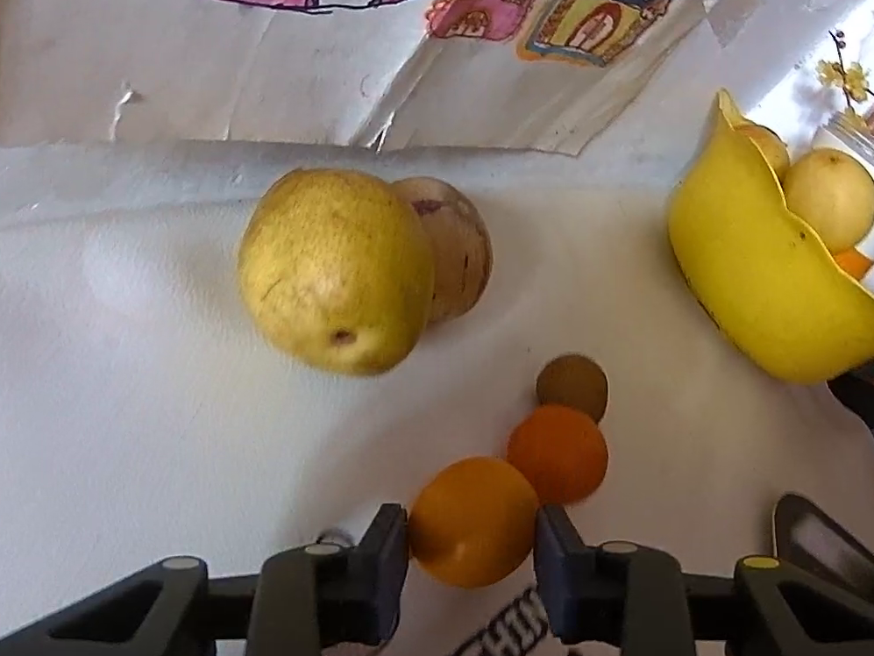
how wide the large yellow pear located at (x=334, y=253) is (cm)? roughly 5.3 cm
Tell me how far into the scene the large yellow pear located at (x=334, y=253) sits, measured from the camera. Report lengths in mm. roughly 154 mm
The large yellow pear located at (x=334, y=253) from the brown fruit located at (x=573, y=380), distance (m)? roughly 0.109 m
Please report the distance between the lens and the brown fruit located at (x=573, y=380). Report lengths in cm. roughly 23.2 cm
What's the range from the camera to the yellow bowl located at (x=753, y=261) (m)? roughly 0.345 m
